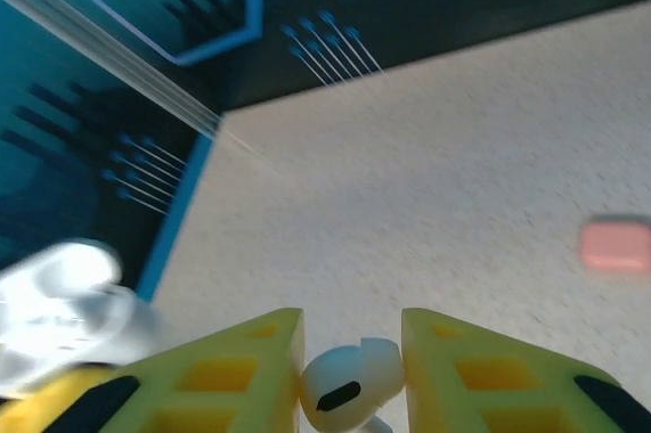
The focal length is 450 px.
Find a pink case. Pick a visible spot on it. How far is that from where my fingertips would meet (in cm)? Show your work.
Where the fingertips would meet: at (352, 329), depth: about 9.3 cm
Pink case: at (619, 244), depth: about 38.4 cm
Ahead = object depth - fingertip depth = 38.4 - 9.3 = 29.1 cm
Right of the fingertips: about 23.6 cm
Down from the fingertips: about 3.5 cm
Total distance = sqrt(ahead^2 + right^2 + down^2) = sqrt(29.1^2 + 23.6^2 + 3.5^2) = 37.6 cm
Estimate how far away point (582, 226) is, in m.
0.423
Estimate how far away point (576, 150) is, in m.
0.462
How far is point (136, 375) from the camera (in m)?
0.064
